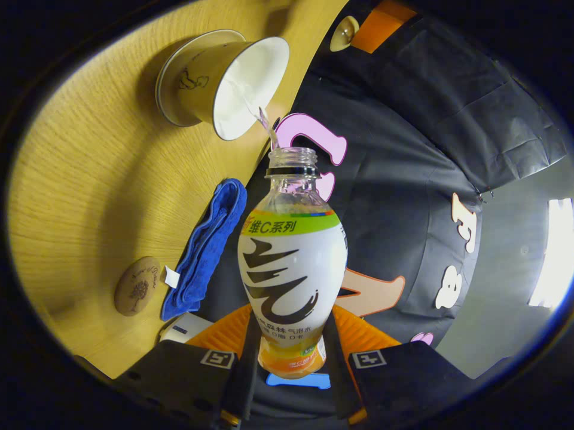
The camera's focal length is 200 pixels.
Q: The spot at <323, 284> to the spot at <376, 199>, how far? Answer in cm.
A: 65.1
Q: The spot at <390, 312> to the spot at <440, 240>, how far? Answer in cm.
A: 43.4
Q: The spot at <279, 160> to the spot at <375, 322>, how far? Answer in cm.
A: 76.6
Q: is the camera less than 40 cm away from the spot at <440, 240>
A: No.
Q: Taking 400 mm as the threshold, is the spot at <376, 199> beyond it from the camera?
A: Yes.
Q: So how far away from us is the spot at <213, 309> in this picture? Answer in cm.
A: 47.8
